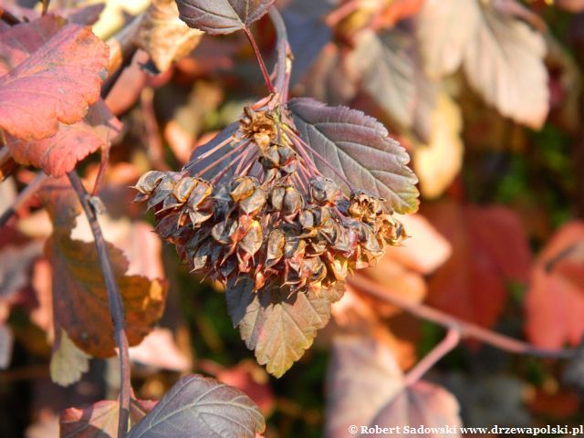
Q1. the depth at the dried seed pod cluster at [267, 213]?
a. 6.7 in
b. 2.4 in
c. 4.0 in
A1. a.

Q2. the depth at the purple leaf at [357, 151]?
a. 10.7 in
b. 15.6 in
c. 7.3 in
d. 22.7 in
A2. c.

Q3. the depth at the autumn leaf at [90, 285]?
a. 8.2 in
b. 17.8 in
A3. a.

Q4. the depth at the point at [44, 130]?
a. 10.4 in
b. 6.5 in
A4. b.

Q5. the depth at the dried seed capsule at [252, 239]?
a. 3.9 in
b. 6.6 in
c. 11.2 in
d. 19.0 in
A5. b.

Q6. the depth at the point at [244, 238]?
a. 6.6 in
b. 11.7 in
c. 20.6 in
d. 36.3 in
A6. a.

